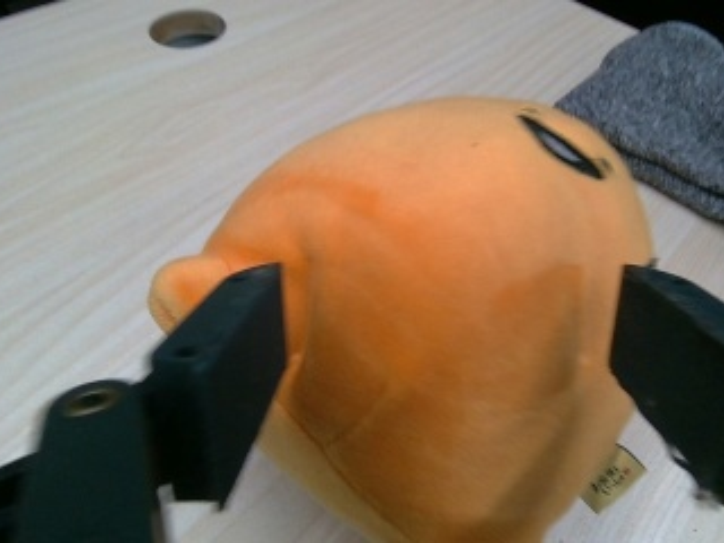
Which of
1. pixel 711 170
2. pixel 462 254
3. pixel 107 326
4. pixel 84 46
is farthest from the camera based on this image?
pixel 84 46

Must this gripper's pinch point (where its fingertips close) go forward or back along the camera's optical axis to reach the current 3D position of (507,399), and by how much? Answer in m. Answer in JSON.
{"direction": "back", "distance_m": 0.021}

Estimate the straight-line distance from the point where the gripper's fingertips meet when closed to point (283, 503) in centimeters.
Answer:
10.4

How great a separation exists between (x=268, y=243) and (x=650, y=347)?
7.7 centimetres

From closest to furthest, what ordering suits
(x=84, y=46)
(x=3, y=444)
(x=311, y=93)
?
(x=3, y=444)
(x=311, y=93)
(x=84, y=46)

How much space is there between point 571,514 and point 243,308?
150mm

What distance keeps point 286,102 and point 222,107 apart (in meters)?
0.036

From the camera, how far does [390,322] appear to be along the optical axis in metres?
0.092

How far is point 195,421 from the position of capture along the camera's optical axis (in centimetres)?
6.5

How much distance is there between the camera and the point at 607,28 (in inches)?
14.06

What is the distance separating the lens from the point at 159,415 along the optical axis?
0.218 ft

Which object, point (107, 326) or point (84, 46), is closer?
point (107, 326)

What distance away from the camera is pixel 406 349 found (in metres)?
0.091

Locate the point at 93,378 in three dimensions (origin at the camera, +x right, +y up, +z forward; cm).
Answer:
(-10.2, -4.1, 19.8)

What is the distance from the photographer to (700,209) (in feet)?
0.793

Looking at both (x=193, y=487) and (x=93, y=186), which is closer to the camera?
(x=193, y=487)

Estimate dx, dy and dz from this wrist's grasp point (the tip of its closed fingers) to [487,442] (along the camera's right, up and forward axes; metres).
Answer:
(0.004, -0.025, -0.021)

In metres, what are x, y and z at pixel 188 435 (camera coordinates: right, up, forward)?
(-0.022, -0.021, 0.066)

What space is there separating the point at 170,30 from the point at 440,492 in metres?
0.355

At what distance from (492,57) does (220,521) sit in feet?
1.027

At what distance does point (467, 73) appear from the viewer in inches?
12.55

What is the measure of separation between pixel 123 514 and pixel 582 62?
37.3 centimetres

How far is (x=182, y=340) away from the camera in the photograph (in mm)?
71

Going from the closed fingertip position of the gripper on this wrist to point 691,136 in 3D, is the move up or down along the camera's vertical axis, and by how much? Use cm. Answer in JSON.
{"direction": "up", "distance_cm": 8.3}

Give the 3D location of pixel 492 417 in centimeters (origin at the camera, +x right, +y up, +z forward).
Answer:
(2.5, -2.8, 9.1)

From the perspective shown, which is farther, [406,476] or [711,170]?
[711,170]

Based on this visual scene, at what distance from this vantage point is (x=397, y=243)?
91mm
